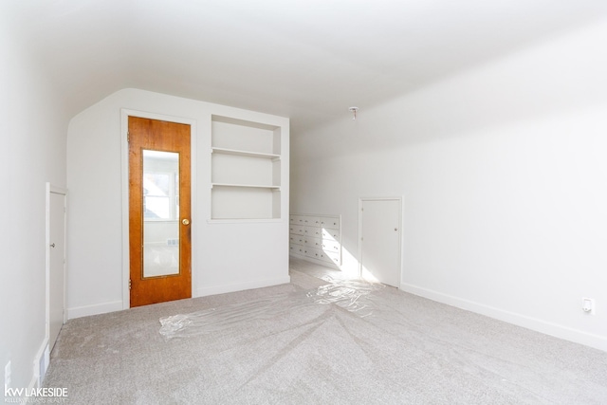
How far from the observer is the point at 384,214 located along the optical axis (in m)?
4.41

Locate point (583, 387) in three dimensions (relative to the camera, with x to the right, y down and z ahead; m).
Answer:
(1.81, 1.19, 1.93)

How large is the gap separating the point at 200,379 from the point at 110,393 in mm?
528

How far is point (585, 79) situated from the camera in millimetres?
2287

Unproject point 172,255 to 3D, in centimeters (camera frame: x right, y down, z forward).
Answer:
(-157, 64, 359)

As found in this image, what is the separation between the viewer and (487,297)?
3.21 meters

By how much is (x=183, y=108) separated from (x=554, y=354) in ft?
14.3

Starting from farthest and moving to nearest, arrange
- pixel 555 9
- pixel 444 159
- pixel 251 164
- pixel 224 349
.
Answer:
1. pixel 251 164
2. pixel 444 159
3. pixel 224 349
4. pixel 555 9

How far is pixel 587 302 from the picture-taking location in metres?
2.52

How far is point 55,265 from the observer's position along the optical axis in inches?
97.9

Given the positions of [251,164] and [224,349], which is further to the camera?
[251,164]

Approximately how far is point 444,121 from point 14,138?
142 inches

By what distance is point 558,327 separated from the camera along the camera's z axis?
2.68 meters

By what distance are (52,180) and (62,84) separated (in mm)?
743

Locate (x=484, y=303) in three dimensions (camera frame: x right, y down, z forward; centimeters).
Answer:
(195, 108, 323)

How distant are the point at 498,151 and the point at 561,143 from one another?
0.51 m

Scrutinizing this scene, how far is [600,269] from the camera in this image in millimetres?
2469

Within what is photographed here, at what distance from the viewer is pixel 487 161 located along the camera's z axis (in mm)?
3193

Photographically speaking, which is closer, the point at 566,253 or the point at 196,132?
the point at 566,253

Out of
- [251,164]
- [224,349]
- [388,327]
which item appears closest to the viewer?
[224,349]

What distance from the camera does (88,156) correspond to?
10.3 feet

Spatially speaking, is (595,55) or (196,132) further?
(196,132)

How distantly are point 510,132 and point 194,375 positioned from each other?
11.5 ft
